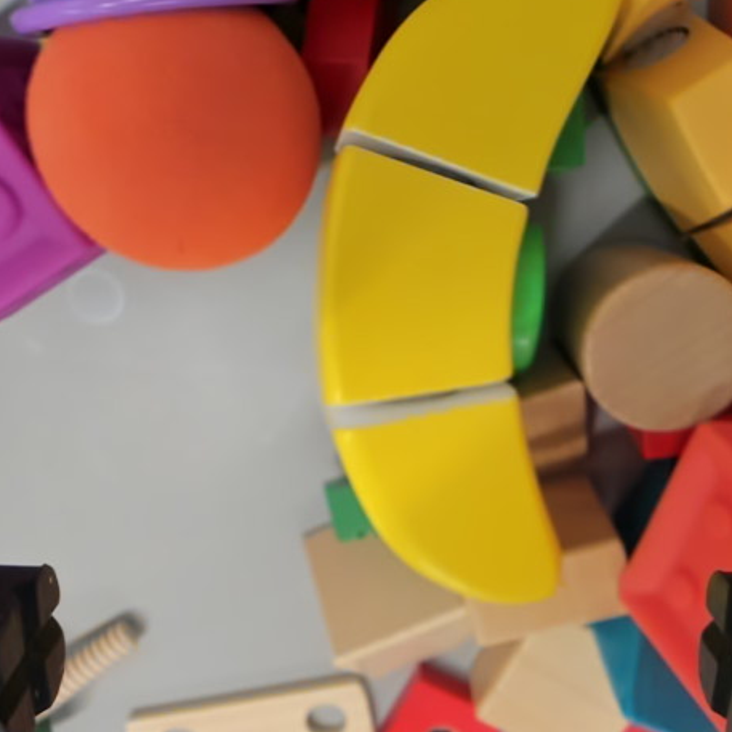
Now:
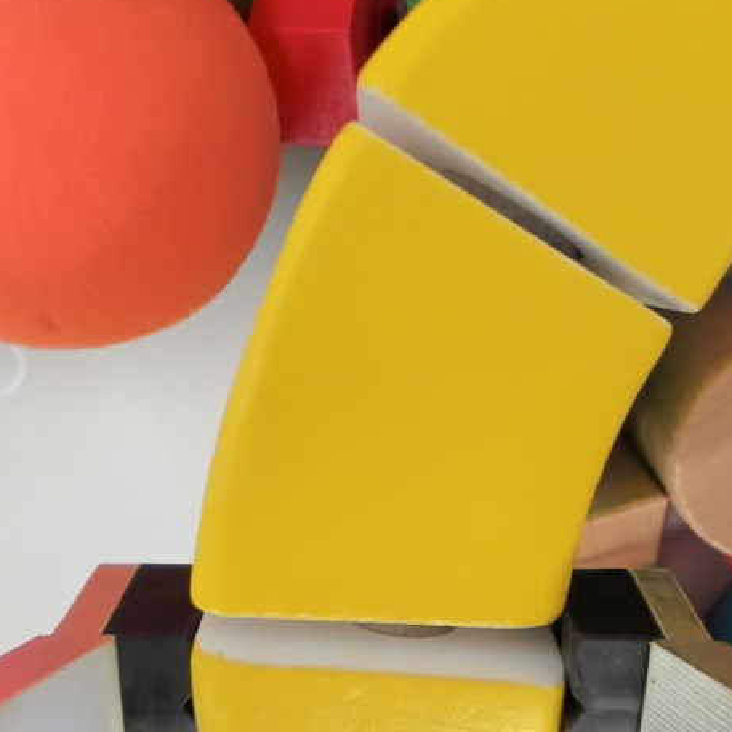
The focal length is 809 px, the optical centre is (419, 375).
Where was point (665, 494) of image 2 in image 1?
[581, 380]
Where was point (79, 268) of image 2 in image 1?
[204, 210]
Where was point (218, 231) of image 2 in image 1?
[285, 190]
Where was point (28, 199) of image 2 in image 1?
[179, 167]
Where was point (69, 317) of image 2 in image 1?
[193, 243]
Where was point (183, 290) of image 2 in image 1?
[261, 229]
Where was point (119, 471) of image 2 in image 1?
[189, 381]
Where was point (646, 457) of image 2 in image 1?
[572, 360]
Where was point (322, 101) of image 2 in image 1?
[347, 108]
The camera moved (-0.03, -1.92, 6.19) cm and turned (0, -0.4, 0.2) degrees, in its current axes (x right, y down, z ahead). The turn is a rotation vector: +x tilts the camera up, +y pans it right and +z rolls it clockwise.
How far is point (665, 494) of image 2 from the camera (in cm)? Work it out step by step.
Same point in image 1: (581, 380)
Lens distortion: small
Corrected for the turn = (581, 380) rotated by (0, 0.4, -0.2) degrees = (587, 379)
Shift in y = 379 - 494 = -115 px
Pixels from centre = 379 - 375 = 4 px
Depth = (focal length * move down - pixels from centre * move ahead) / shift = (809 * (-1.92) - 4 * 6.19) / (-115) = (-1553.28 - 24.76) / (-115) = -1578.04 / (-115) = 13.7 cm
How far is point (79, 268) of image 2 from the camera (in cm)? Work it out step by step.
Same point in image 1: (204, 210)
Lens distortion: small
Corrected for the turn = (204, 210) rotated by (0, 0.4, -0.2) degrees = (209, 211)
Shift in x = 209 - 79 = 130 px
Pixels from centre = 209 - 419 = -210 px
Depth = (focal length * move right - pixels from centre * move ahead) / shift = (809 * (-0.03) - (-210) * 6.19) / 130 = (-24.27 - (-1299.9)) / 130 = 1275.63 / 130 = 9.8 cm
